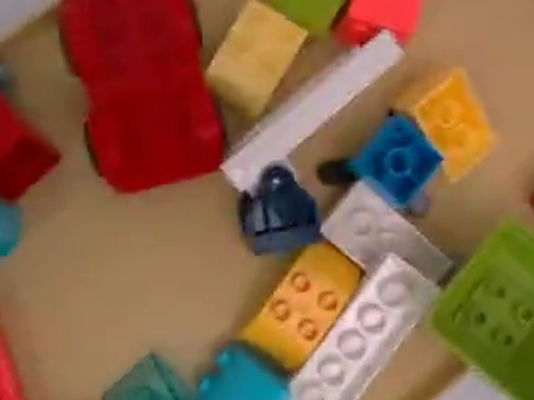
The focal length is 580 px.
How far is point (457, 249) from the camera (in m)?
0.305
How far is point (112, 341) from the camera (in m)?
0.281
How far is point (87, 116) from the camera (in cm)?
25.7
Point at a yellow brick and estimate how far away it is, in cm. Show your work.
Pixel: (311, 296)
Endpoints: (267, 354), (342, 254)
Apparent span = √((342 - 267)² + (354 - 254)²) = 125 px
Real span ≈ 5.9 cm
Depth = focal length × real span / apparent span = 580 × 5.9 / 125 = 27.4 cm
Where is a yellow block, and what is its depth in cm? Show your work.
Pixel: (449, 116)
Endpoints: (429, 138), (478, 100)
Apparent span = √((478 - 429)² + (138 - 100)²) = 62 px
Real span ≈ 3.1 cm
Depth = focal length × real span / apparent span = 580 × 3.1 / 62 = 29.0 cm
